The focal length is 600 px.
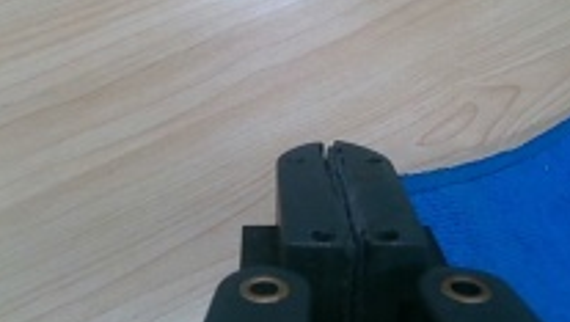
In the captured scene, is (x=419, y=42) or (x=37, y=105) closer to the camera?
(x=37, y=105)

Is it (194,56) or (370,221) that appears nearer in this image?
(370,221)

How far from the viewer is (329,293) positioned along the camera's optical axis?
0.272ft

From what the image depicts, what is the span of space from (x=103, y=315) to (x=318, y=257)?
0.139 meters

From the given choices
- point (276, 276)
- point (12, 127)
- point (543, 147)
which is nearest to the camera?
point (276, 276)

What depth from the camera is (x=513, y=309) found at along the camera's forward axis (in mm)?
70

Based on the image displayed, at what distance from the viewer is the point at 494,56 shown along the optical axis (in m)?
0.282

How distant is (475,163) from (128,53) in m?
0.154

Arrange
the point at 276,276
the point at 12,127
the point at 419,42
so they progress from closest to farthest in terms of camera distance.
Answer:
the point at 276,276, the point at 12,127, the point at 419,42

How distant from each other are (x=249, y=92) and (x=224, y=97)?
0.036 ft

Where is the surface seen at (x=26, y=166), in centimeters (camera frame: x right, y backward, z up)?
(-9.9, -22.5, -0.2)

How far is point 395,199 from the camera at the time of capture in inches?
3.74

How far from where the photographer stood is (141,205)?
222 millimetres

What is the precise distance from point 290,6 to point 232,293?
0.231 meters

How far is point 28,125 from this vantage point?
235 millimetres

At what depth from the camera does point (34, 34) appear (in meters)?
0.260

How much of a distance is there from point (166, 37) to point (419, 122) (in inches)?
4.63

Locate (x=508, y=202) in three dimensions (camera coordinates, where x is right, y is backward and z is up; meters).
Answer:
(0.088, -0.239, -0.016)

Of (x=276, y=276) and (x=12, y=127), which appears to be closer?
(x=276, y=276)

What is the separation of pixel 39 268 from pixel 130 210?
0.037m

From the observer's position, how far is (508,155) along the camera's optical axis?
251 millimetres

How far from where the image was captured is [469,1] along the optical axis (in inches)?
11.82

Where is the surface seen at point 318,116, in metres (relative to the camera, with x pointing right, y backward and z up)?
(0.014, -0.252, 0.019)
